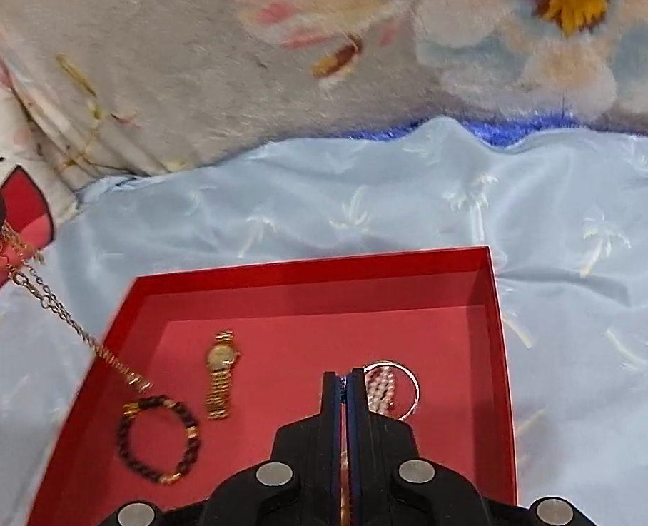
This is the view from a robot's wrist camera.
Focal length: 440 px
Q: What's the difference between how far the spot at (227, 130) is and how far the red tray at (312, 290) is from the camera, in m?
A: Compared with the red tray at (312, 290), the spot at (227, 130) is farther from the lens by 0.165 m.
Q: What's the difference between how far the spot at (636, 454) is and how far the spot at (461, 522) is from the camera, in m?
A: Compared with the spot at (461, 522), the spot at (636, 454) is farther from the lens by 0.105 m.
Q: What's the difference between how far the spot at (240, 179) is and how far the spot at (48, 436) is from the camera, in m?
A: Compared with the spot at (48, 436), the spot at (240, 179) is farther from the lens by 0.138 m.
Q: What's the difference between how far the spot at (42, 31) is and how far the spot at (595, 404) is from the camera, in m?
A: Compared with the spot at (595, 404), the spot at (42, 31) is farther from the lens by 0.165 m.
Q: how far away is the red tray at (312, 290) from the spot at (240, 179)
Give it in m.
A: Between the spot at (240, 179) and the red tray at (312, 290), the distance is 0.180 m.
